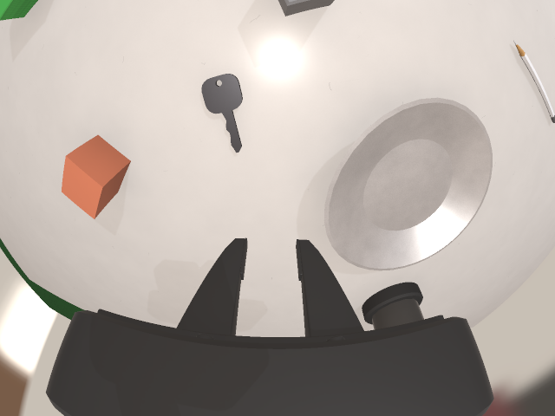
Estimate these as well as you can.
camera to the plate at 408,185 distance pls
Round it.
6 inches.
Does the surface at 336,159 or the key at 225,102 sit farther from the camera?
The surface at 336,159.
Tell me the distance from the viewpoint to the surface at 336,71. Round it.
4 inches.
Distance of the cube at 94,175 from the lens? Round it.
4 inches.
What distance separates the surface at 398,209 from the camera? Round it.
6 inches.
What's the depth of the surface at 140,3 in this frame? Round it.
3 inches.
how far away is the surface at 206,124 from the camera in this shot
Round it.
5 inches.
